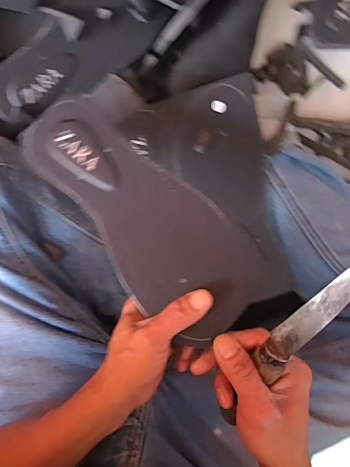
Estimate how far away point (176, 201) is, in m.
0.286
